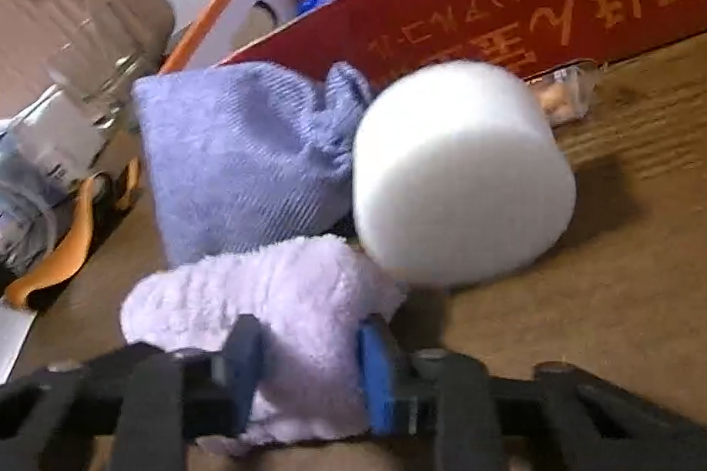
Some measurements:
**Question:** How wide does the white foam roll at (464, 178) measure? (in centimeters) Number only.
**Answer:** 5.6

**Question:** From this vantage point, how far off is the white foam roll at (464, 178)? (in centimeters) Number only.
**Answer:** 13.9

